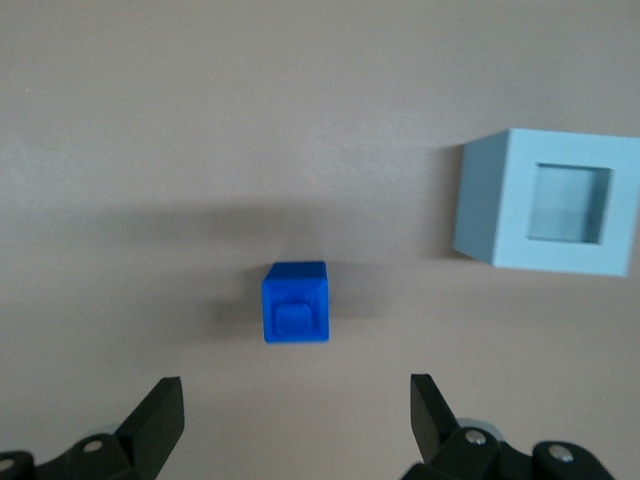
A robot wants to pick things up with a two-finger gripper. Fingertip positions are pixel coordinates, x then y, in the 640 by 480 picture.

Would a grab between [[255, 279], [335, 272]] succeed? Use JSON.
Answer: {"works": true}

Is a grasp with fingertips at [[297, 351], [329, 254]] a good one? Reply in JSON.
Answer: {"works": true}

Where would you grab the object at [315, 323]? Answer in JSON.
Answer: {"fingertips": [[252, 303], [342, 302]]}

